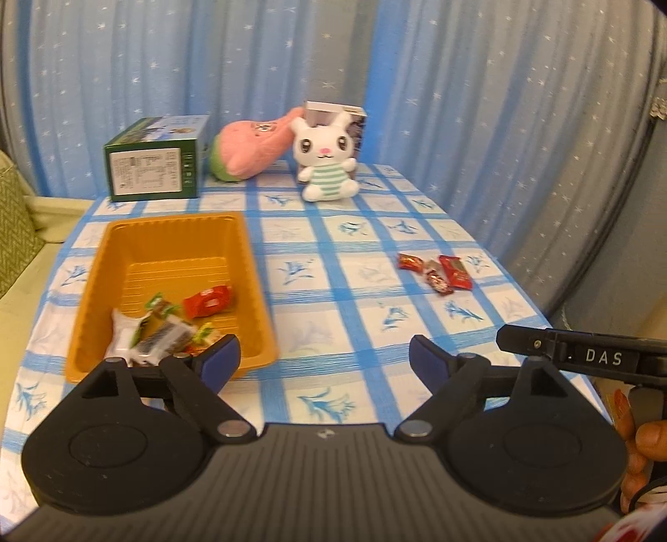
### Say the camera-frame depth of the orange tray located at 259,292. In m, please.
0.336 metres.

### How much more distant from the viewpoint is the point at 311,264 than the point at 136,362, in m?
0.224 metres.

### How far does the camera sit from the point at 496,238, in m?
1.112 metres.

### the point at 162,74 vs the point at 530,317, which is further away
The point at 162,74.

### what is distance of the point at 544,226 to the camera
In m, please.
1.079 metres.

